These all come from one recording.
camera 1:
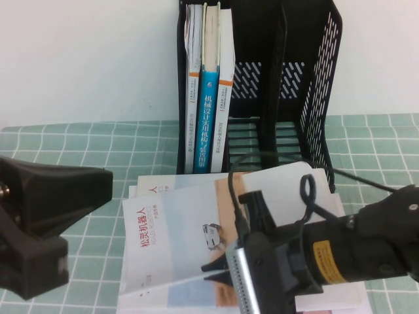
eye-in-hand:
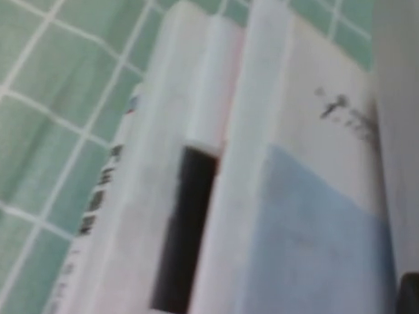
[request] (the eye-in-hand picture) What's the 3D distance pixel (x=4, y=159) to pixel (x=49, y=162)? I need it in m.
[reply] approximately 0.019 m
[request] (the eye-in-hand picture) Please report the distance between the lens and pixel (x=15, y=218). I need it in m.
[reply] approximately 0.233 m
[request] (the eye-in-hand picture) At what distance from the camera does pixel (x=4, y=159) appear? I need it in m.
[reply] approximately 0.241 m
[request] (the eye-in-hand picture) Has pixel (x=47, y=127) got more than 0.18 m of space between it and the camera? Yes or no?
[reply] yes
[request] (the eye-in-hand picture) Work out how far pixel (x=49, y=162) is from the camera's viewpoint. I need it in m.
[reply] approximately 0.251 m
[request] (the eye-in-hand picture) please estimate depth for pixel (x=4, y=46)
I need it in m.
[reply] approximately 0.255 m
